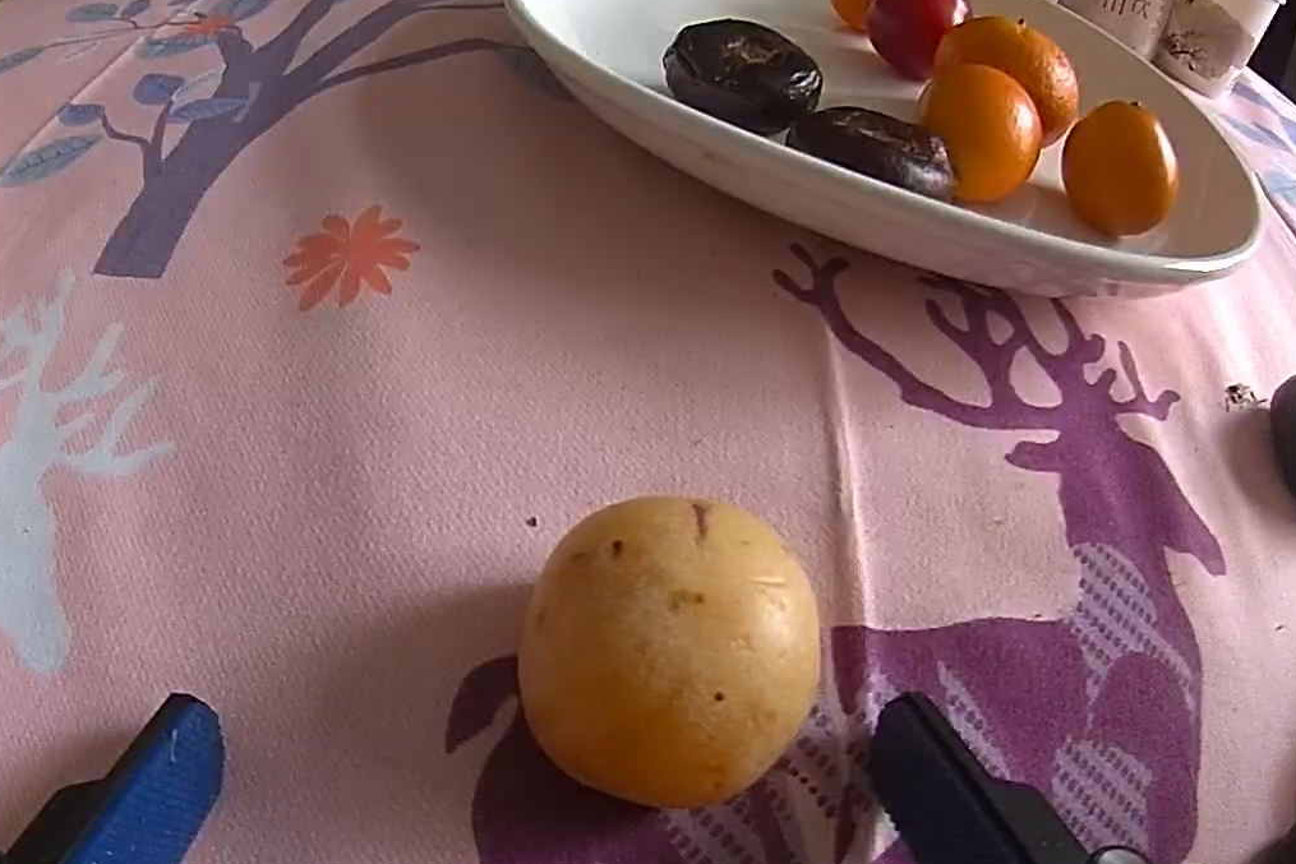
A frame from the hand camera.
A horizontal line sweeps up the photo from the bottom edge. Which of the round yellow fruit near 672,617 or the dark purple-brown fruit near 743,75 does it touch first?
The round yellow fruit
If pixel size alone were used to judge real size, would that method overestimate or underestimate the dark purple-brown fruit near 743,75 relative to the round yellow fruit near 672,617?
Underestimate
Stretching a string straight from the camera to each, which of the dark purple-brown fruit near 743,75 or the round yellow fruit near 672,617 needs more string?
The dark purple-brown fruit
